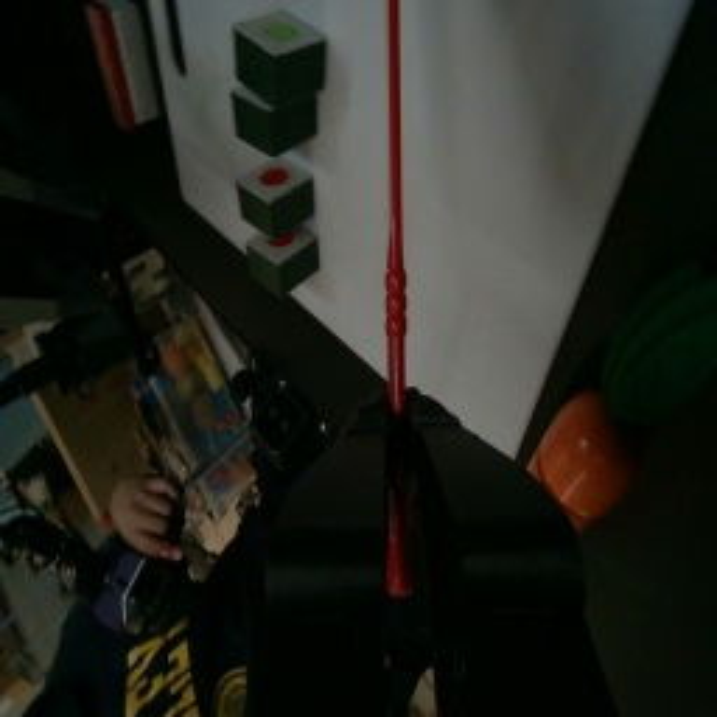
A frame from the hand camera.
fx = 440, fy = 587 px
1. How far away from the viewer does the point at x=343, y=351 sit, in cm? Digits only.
34.7
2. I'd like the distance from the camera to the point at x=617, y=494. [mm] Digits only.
183
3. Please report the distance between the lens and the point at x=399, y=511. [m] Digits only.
0.122
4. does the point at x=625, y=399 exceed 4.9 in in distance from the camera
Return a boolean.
True
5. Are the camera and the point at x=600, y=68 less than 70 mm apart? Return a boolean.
False
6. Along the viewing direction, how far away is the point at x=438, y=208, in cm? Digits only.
23.0
